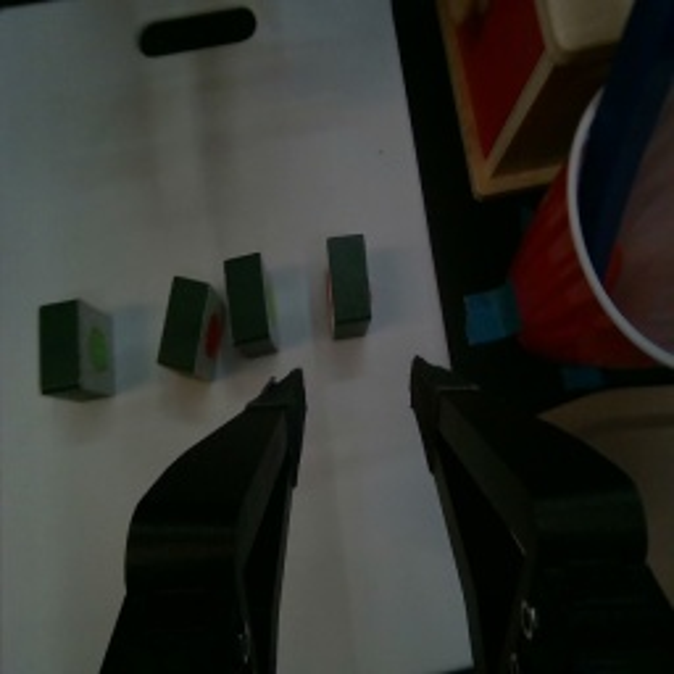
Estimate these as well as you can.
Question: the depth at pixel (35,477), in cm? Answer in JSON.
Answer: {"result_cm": 23.8}

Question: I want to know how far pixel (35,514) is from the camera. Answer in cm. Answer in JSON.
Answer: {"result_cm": 23.5}

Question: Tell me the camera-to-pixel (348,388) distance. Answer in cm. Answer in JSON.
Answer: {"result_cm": 24.8}

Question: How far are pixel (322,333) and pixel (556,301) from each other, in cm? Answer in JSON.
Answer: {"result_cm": 12.8}

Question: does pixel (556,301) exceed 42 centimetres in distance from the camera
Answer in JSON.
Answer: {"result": false}

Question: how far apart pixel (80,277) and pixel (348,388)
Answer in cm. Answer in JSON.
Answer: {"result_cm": 17.6}

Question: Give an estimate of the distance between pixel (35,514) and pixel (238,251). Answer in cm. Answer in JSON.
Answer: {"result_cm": 16.4}

